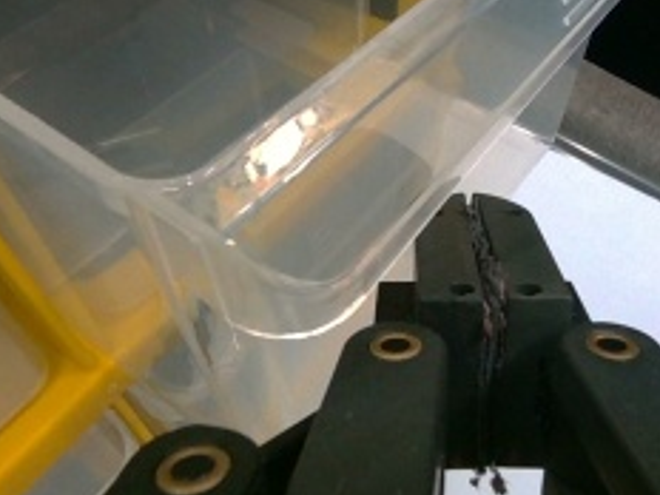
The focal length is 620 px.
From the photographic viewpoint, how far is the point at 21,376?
0.402 ft

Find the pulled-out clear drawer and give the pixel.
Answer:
[277, 100]

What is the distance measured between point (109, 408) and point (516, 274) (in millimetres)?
90

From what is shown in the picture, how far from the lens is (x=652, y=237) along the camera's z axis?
0.402m

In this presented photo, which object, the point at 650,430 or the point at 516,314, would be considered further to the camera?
the point at 516,314

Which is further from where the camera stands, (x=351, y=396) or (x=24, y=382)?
(x=24, y=382)

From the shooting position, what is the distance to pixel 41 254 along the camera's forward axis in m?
0.099

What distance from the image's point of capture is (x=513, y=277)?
84 millimetres

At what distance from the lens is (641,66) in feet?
3.924

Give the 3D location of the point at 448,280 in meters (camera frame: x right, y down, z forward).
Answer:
(0.017, 0.005, 0.086)

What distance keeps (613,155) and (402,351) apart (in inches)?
50.94

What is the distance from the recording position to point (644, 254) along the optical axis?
395 millimetres

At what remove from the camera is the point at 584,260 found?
395 mm

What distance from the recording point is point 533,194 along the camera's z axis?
1.405ft

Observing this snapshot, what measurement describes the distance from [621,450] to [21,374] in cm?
10.7

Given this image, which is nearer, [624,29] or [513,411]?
[513,411]

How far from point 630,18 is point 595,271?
0.961 metres

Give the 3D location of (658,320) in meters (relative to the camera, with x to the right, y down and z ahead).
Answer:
(0.207, 0.046, 0.367)
